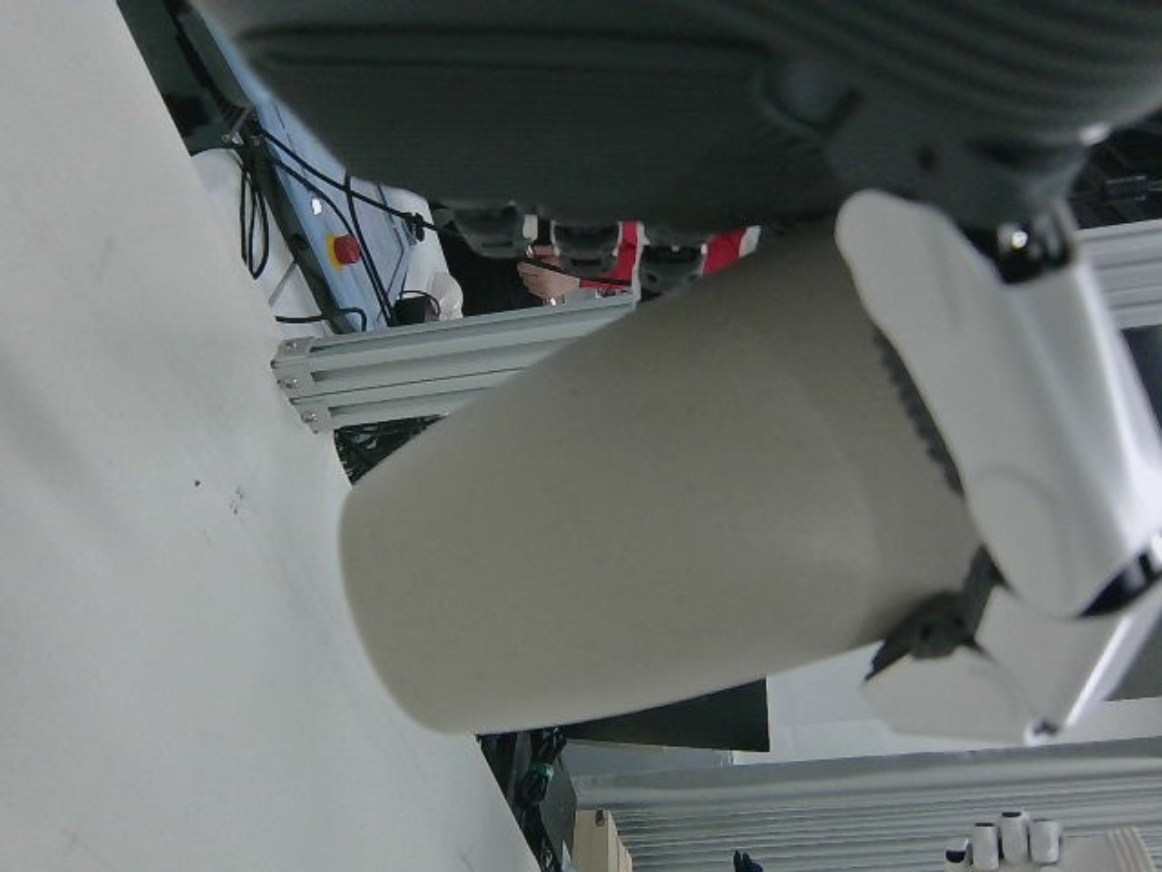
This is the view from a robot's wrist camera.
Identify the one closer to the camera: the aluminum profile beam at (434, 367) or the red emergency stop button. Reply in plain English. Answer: Going with the aluminum profile beam.
